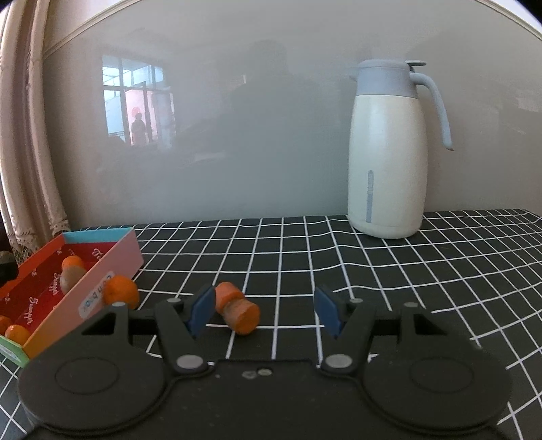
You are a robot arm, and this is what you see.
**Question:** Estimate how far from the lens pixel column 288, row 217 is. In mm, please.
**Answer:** 465

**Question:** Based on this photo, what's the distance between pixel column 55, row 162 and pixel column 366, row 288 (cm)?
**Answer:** 79.4

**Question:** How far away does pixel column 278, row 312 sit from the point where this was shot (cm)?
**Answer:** 24.6

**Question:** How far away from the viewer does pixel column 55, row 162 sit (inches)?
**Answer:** 20.1

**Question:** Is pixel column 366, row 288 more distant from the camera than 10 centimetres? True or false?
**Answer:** True

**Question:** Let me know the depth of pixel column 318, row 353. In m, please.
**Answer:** 0.192

